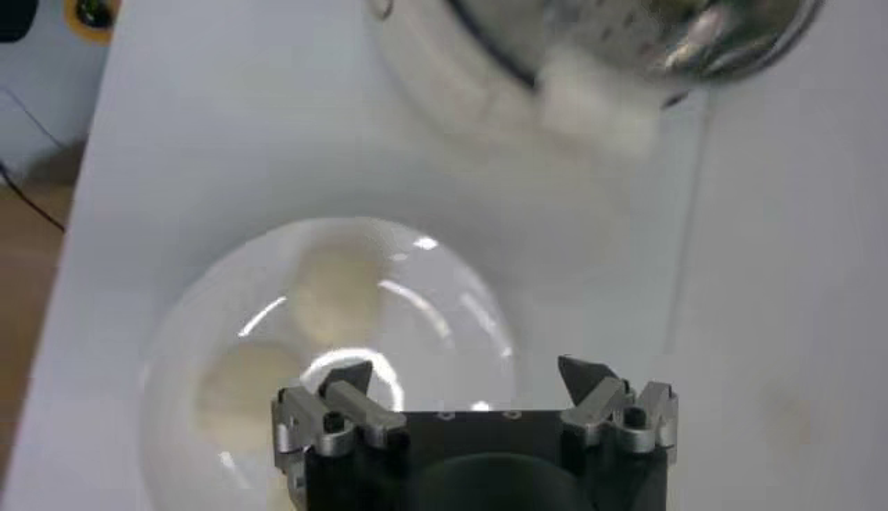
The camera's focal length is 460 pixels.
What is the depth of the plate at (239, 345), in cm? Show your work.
Physical size ≈ 29.4 cm
Edges: (140, 434), (479, 276)
Size in the image = √((479 − 140)² + (434 − 276)²) = 374 px
Distance from the camera = focal length × physical size ÷ size in the image = 460 × 29.4 ÷ 374 = 36.2 cm
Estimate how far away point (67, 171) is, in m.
0.814
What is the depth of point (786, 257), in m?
0.443
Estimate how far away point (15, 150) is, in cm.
72.7
